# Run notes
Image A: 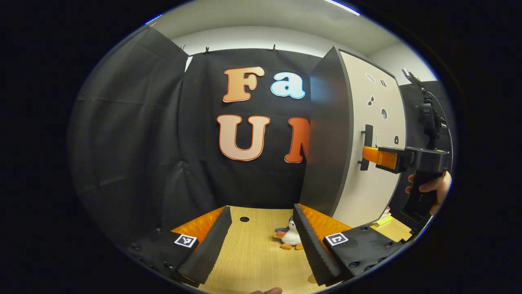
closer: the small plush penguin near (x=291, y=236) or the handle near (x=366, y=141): the handle
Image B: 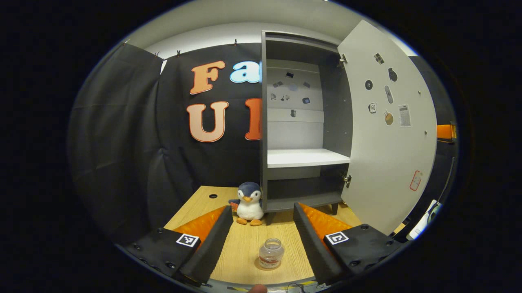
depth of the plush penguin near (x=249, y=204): 51.3 centimetres
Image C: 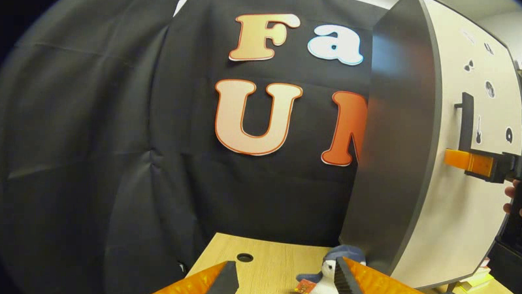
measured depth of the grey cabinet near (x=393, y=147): 40.2 centimetres
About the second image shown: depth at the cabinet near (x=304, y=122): 70.2 centimetres
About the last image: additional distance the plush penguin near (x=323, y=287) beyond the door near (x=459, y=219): 11.1 centimetres
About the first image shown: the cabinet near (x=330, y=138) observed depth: 42.8 centimetres
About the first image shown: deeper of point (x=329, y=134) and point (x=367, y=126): point (x=329, y=134)
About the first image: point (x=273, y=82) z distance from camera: 79.5 centimetres
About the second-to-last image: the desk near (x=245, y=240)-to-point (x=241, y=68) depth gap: 41.8 centimetres
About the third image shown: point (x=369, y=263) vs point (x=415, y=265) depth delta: 9.0 centimetres
